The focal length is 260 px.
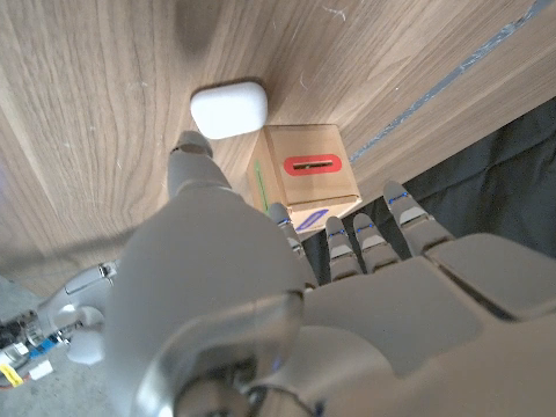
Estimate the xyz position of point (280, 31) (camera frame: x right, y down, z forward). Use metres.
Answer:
(0.003, -0.107, 0.173)

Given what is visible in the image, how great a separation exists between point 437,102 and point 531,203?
28.1cm

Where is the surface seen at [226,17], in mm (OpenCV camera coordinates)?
(-30, -103, 157)

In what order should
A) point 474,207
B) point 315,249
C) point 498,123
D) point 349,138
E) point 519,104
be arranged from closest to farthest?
point 349,138 → point 519,104 → point 498,123 → point 474,207 → point 315,249

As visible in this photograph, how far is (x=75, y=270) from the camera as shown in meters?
0.52

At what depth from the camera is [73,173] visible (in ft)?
0.83

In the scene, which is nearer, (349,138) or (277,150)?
(277,150)

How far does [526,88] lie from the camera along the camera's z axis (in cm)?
31.8

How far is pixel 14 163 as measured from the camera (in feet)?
0.73

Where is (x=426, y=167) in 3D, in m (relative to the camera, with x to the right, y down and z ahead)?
(0.305, -0.077, 0.507)

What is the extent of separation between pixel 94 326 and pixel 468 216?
25.55 inches

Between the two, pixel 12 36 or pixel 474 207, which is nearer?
pixel 12 36

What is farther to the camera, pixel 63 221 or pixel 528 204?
pixel 528 204

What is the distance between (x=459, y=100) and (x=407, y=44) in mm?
153

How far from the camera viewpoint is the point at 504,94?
318 millimetres

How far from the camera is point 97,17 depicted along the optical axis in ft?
0.47

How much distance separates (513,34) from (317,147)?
199mm

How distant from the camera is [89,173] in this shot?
259mm

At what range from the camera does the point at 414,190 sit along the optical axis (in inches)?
22.11

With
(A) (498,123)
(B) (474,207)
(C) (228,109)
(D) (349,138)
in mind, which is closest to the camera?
(C) (228,109)

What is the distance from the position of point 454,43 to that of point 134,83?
0.845 ft

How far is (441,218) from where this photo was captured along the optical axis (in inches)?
20.56

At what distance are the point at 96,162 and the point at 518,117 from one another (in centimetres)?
58.3
